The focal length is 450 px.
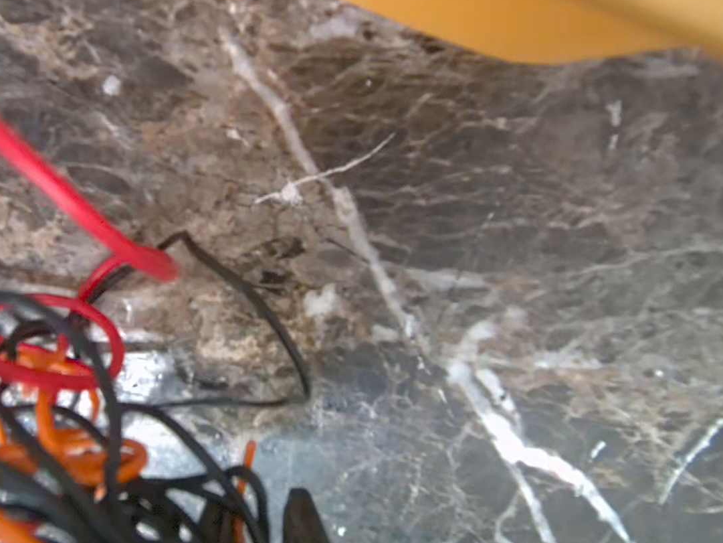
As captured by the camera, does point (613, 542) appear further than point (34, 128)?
Yes

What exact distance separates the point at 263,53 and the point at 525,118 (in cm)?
6.2

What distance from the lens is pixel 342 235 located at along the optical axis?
4.35 inches

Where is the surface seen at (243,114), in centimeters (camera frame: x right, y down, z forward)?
(-2.7, -3.4, 9.8)

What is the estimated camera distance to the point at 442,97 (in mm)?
109

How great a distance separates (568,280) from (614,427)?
0.043m

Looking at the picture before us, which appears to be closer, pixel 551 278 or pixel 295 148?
pixel 295 148

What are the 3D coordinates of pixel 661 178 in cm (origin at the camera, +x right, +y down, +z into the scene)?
(6.9, -2.1, 12.6)

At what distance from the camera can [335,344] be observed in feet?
0.383

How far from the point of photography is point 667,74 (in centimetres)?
12.0

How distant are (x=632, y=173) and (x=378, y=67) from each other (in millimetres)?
66

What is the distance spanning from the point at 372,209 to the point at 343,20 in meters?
0.040

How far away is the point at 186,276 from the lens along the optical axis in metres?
0.103

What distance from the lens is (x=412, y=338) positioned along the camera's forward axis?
0.121 meters

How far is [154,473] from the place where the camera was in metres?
0.113

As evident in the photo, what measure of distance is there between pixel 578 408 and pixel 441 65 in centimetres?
9.2

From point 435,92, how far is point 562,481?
10.6cm

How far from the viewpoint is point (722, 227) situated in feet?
0.436

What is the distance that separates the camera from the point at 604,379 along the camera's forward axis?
5.38 inches

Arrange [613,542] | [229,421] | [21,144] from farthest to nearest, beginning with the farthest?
1. [613,542]
2. [229,421]
3. [21,144]

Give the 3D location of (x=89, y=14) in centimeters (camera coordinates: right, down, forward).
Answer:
(-5.9, -5.2, 8.5)

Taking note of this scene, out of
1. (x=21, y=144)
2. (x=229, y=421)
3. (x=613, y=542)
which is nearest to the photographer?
(x=21, y=144)

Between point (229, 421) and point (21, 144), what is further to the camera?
point (229, 421)
